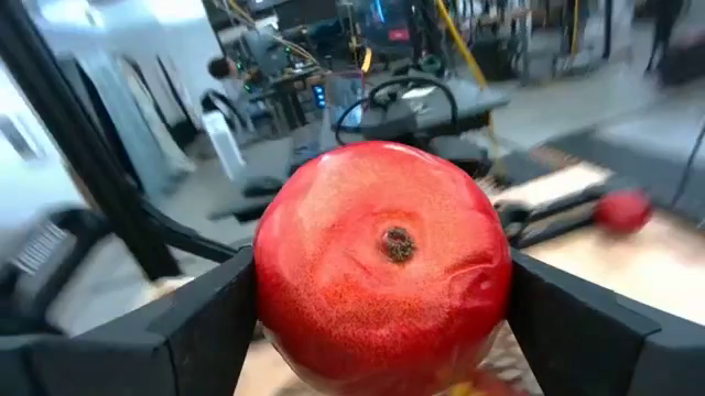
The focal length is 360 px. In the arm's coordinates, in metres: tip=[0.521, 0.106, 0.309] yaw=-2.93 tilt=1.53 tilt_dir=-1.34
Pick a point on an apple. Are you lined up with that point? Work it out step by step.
Apple: at (383, 264)
Where the gripper would land if it went straight down: (384, 261)
Gap right in the picture ~ 0.002 m
Gap up in the picture ~ -0.019 m
Picture right, in the arm's axes = (cos(yaw), sin(yaw)) = (cos(-2.93), sin(-2.93)) = (-0.978, -0.210)
Picture up, in the arm's axes = (-sin(yaw), cos(yaw)) = (0.210, -0.978)
Move = gap right * picture right + gap up * picture up = 0.002 * (-0.978, -0.210) + (-0.019) * (0.210, -0.978) = (-0.006, 0.018) m
Goal = tip + move = (0.521, 0.106) + (-0.006, 0.018) = (0.515, 0.124) m
Length of the move = sqrt((-0.006)**2 + 0.018**2) = 0.019 m
Lined up (within 0.02 m)? 0.019 < 0.02, so yes
